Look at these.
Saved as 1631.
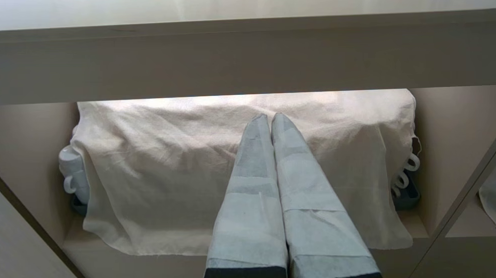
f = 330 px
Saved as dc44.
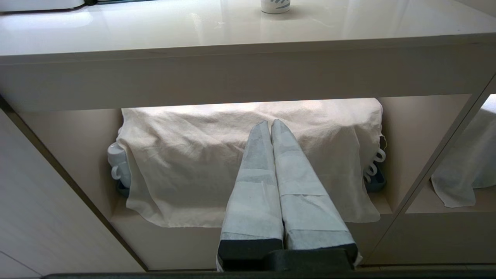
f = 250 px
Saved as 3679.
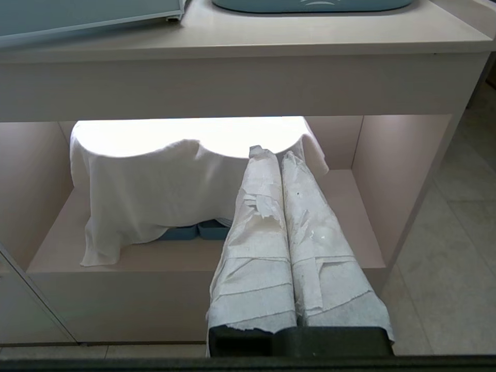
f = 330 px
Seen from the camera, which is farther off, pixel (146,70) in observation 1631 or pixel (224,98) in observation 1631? pixel (224,98) in observation 1631
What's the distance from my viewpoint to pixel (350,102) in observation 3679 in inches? 18.7
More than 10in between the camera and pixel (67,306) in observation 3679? Yes
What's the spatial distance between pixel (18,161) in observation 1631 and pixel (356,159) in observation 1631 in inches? 25.3
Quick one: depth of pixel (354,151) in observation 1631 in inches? 25.8
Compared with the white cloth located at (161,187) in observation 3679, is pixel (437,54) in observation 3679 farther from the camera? No
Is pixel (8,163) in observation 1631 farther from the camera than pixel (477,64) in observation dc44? Yes
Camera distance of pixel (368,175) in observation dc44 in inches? 28.8
